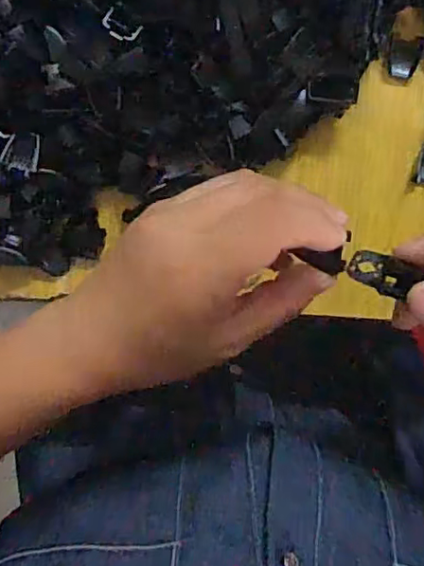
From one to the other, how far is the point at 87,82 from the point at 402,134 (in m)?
0.173

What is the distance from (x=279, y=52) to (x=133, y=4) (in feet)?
0.259

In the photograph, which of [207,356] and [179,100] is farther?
[179,100]

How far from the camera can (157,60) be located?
0.971 ft

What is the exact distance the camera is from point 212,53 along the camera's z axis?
11.61 inches

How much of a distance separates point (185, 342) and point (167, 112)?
0.140 meters

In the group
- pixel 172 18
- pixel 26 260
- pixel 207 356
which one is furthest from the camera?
pixel 26 260

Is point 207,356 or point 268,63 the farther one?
point 268,63

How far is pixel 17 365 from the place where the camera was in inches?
9.67

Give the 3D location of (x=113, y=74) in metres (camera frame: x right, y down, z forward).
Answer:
(-0.052, -0.110, 0.296)

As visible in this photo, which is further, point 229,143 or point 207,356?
point 229,143

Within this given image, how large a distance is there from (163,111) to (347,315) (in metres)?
0.151

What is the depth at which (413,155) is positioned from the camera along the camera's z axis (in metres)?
0.313

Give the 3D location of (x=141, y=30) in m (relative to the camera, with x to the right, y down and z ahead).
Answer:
(-0.037, -0.131, 0.290)

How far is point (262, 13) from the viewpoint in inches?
11.25

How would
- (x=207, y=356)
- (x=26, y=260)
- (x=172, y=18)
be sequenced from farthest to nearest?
(x=26, y=260), (x=172, y=18), (x=207, y=356)

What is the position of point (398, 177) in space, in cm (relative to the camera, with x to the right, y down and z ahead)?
(10.3, -5.8, 31.5)

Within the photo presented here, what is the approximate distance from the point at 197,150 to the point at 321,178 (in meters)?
0.071

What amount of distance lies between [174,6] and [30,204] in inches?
5.13

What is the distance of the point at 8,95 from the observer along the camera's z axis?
0.960 ft

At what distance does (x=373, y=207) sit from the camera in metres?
0.318

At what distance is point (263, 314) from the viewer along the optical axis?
0.780ft

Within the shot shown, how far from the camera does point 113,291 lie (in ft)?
0.744
